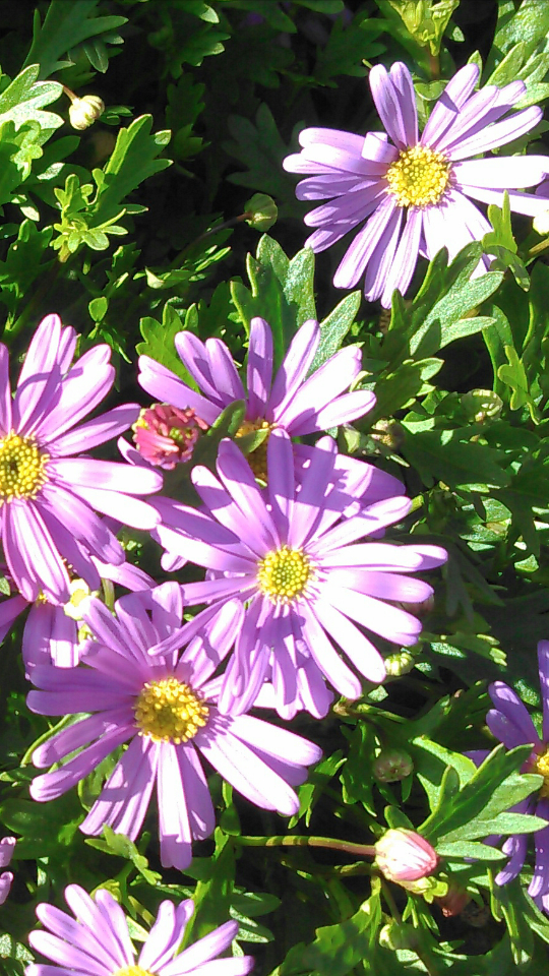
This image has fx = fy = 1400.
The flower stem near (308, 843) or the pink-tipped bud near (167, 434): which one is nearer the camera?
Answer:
The pink-tipped bud
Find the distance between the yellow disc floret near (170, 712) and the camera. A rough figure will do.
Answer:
0.18 metres
